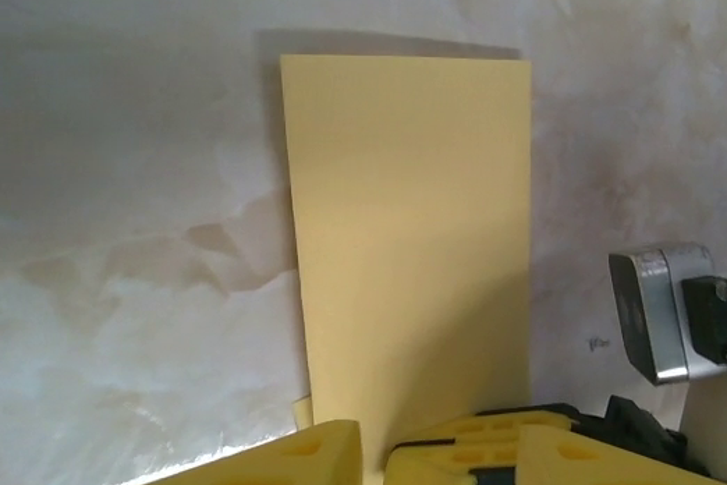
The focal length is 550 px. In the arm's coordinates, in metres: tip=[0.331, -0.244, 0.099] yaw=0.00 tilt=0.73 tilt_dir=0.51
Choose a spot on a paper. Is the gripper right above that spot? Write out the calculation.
Paper: at (410, 147)
Where the gripper would land: (264, 336)
Offset right in the image ~ 0.048 m
Offset up in the image ~ 0.056 m
Image right, in the arm's axes = (cos(yaw), sin(yaw)) = (cos(0.00), sin(0.00)) = (1.000, 0.000)
Image up, in the arm's axes = (-sin(yaw), cos(yaw)) = (0.000, 1.000)
Move = offset right * image right + offset up * image up = 0.048 * (1.000, 0.000) + 0.056 * (0.000, 1.000) = (0.048, 0.056) m
New position = tip + move = (0.331, -0.244) + (0.048, 0.056) = (0.379, -0.188) m
Length of the move = sqrt(0.048**2 + 0.056**2) = 0.074 m
Lined up (within 0.02 m)? 0.074 >= 0.02, so no
